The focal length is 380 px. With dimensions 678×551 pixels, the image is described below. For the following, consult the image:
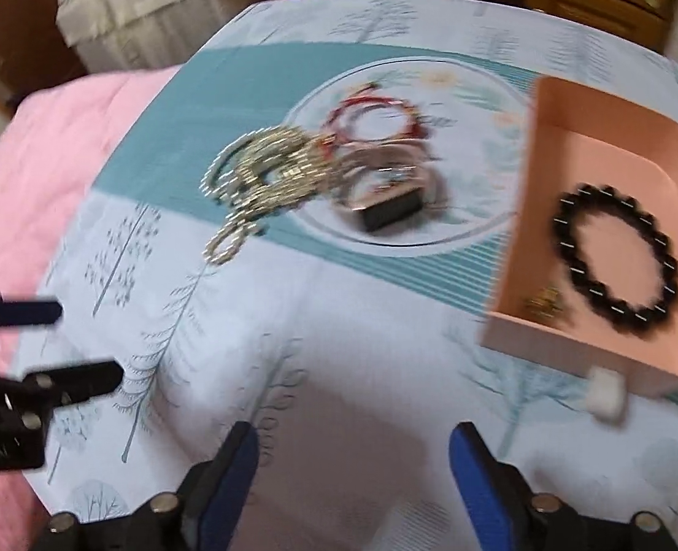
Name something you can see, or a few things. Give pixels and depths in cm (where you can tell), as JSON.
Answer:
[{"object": "black bead bracelet", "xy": [619, 257]}, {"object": "small white block", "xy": [606, 391], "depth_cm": 12.8}, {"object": "peach tray", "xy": [536, 213], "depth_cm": 19.8}, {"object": "red bracelet", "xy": [377, 112]}, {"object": "pale pink watch", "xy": [388, 195], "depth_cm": 20.7}]

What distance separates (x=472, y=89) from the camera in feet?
0.852

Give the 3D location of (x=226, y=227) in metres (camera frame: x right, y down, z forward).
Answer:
(-0.080, -0.035, 0.257)

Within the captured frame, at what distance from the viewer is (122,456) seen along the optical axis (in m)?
0.209

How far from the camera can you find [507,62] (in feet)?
0.876

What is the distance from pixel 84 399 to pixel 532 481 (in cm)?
21.7

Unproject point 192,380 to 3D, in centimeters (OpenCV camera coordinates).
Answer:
(-9.3, 6.4, 21.7)

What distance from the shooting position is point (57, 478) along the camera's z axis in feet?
0.715

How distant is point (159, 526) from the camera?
2.42 inches

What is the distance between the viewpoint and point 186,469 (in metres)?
0.194

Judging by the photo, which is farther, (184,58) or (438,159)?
(184,58)

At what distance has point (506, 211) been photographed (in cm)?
20.9

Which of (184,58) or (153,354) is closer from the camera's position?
(153,354)

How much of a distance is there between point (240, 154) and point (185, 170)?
0.056m

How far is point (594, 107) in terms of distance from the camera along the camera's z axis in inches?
7.51

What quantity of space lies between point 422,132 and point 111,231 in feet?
0.922

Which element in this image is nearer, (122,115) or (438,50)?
(438,50)

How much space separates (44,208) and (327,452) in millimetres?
833
